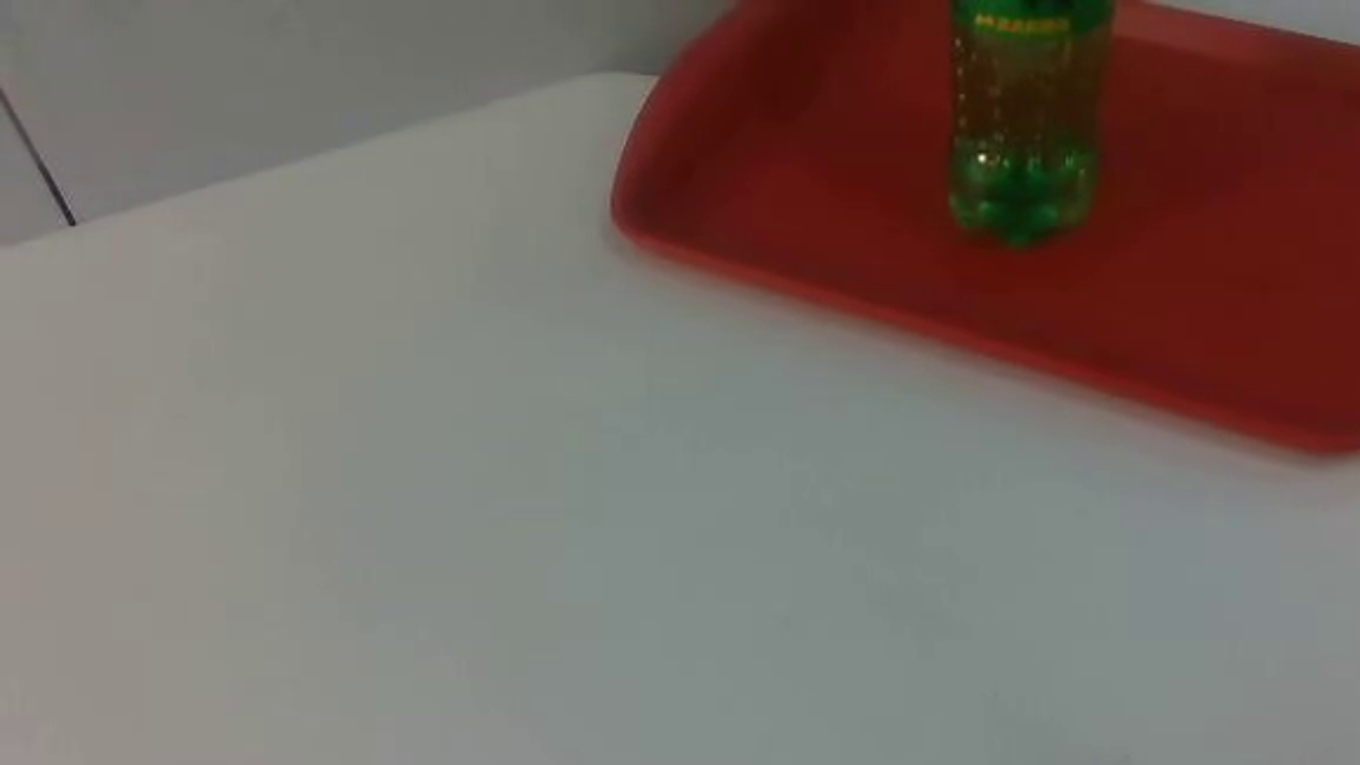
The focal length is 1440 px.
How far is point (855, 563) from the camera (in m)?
0.52
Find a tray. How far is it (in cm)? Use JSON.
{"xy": [1274, 333], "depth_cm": 57.2}
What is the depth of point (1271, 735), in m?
0.46
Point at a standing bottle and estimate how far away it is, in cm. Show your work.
Pixel: (1024, 116)
Edges: (954, 122), (1100, 124)
Apparent size = √((1100 − 954)² + (124 − 122)²) = 146 px
Actual size ≈ 5.9 cm
Distance = focal length × actual size / apparent size = 1440 × 5.9 / 146 = 58.2 cm
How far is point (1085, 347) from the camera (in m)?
0.58
